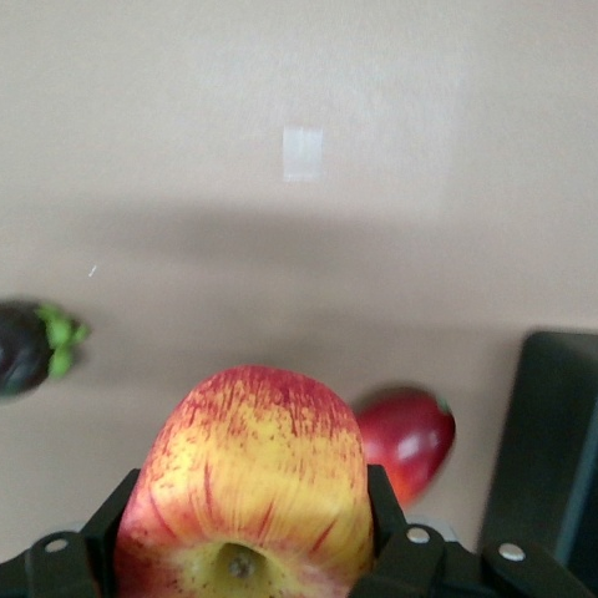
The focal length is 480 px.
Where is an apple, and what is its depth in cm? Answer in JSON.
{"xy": [249, 503], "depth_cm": 10.6}
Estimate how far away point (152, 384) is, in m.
0.339
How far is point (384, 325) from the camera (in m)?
0.328
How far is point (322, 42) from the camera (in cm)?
27.9
